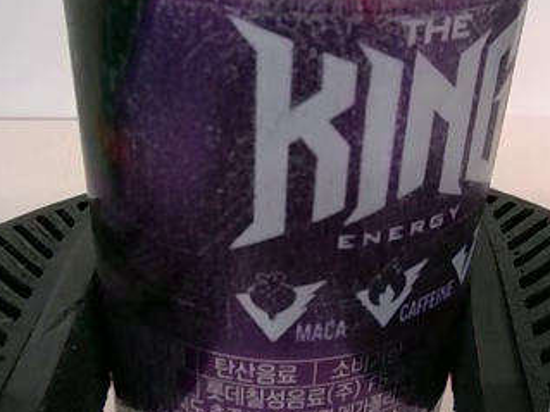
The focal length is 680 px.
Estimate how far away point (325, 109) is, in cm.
6.8
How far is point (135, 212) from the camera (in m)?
0.079
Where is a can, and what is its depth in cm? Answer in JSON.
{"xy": [299, 92], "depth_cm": 6.7}
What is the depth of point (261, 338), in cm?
8.1
